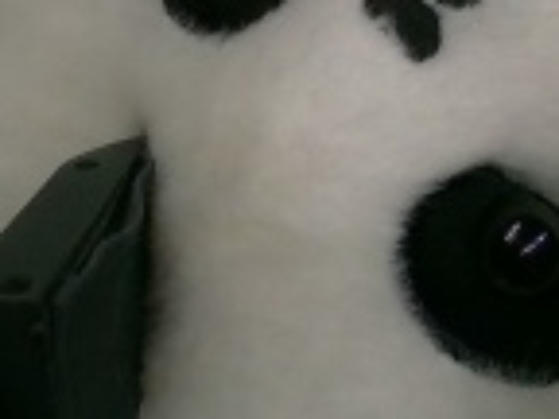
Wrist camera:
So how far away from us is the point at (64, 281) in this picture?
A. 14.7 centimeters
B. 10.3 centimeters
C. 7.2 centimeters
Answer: C. 7.2 centimeters
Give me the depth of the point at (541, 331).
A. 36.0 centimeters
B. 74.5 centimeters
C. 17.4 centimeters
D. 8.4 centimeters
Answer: D. 8.4 centimeters
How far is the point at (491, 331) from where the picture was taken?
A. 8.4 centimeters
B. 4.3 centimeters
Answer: A. 8.4 centimeters
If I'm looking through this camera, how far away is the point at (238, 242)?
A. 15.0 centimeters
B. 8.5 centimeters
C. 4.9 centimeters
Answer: B. 8.5 centimeters
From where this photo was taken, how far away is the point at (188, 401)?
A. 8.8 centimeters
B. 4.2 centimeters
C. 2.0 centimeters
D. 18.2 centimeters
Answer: A. 8.8 centimeters
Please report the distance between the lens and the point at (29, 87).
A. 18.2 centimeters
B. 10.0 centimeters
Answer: B. 10.0 centimeters
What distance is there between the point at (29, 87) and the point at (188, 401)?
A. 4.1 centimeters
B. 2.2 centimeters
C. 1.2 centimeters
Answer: A. 4.1 centimeters
